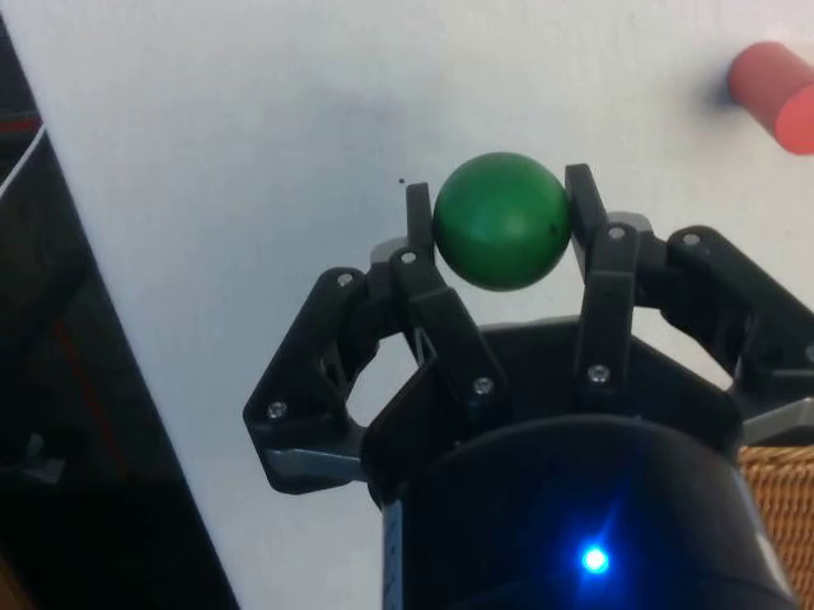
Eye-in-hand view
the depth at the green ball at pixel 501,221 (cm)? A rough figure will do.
19 cm
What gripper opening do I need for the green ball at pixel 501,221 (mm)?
35 mm
